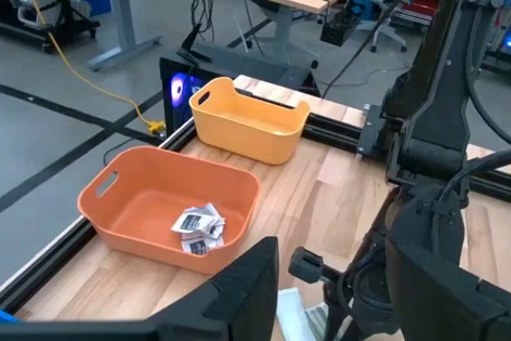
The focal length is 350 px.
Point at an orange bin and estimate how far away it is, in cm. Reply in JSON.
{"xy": [166, 181], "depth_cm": 52.9}
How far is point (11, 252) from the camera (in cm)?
131.8
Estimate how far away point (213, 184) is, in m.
0.520
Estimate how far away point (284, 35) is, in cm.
227.5
